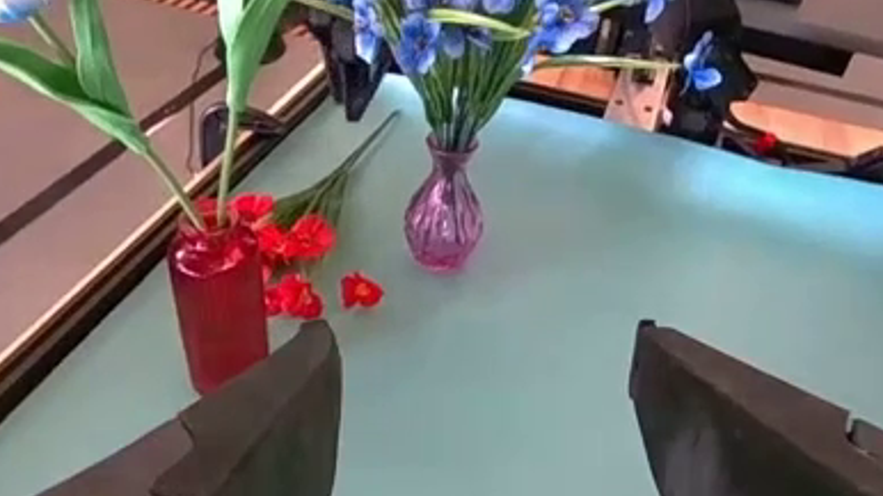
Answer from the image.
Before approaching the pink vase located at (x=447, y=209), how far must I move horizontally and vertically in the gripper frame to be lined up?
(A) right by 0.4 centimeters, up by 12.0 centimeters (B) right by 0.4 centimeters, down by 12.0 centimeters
B

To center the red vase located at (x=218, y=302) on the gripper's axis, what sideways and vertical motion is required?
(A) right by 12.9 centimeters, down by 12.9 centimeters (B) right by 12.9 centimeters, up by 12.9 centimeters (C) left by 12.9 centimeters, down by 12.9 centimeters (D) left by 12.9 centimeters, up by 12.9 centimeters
C

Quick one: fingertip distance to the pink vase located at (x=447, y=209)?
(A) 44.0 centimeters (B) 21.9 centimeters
A

